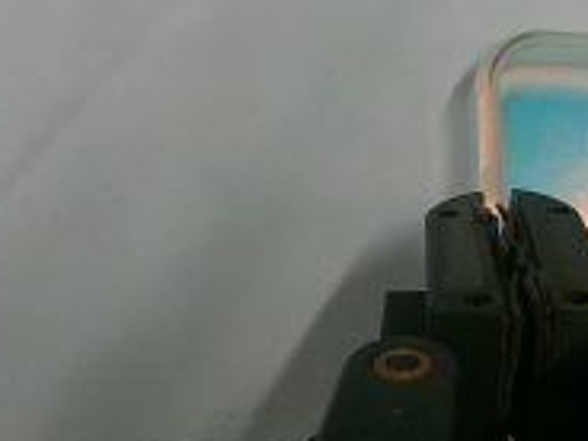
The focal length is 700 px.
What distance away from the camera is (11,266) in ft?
0.386

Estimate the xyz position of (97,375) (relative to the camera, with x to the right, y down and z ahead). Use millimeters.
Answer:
(-28, 23, 111)

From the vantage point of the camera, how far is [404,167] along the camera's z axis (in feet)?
0.394

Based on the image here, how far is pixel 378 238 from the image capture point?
0.380 feet

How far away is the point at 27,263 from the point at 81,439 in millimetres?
29

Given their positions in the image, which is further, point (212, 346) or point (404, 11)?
point (404, 11)

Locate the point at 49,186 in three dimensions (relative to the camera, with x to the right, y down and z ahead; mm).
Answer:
(-38, -5, 122)

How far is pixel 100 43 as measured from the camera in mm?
132

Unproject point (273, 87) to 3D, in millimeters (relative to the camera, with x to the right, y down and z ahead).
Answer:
(-3, -24, 127)

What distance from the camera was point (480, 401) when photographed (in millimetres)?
72

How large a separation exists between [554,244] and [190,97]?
7.1cm

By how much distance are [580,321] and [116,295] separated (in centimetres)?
7.3

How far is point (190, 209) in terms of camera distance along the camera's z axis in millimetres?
120

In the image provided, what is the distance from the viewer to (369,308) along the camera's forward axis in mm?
112

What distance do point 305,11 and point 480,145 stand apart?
0.138 feet

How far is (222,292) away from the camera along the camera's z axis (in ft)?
0.374

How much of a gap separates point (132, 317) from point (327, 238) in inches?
1.28

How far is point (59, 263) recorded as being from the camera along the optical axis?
0.117m

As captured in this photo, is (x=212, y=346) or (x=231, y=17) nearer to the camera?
(x=212, y=346)

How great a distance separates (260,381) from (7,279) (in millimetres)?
42
